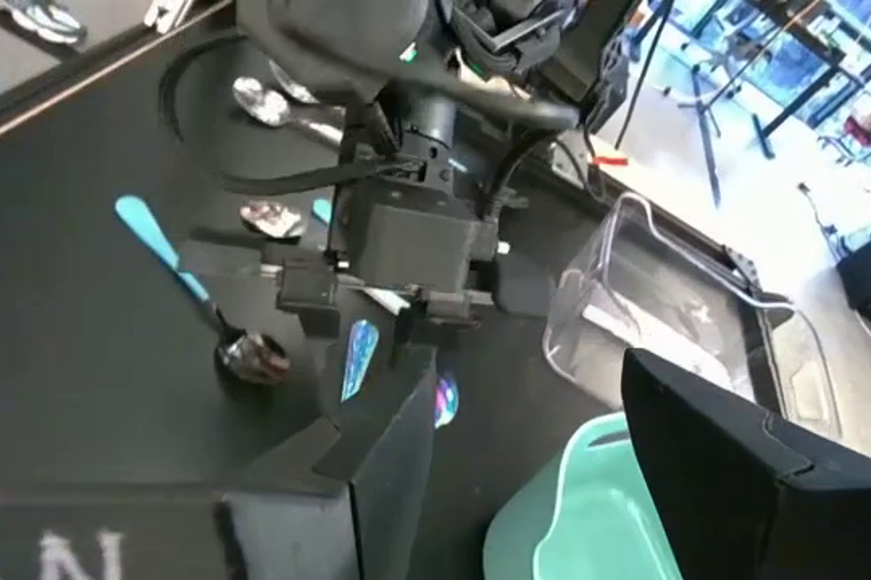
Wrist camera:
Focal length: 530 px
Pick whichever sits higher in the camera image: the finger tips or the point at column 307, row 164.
The point at column 307, row 164

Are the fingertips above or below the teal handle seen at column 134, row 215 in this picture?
Below

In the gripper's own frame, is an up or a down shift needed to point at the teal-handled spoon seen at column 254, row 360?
Down

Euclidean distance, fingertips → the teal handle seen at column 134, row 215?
36 cm

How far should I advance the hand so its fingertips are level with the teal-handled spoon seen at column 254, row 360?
19 cm

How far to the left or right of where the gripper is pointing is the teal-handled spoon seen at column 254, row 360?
Left 16 cm

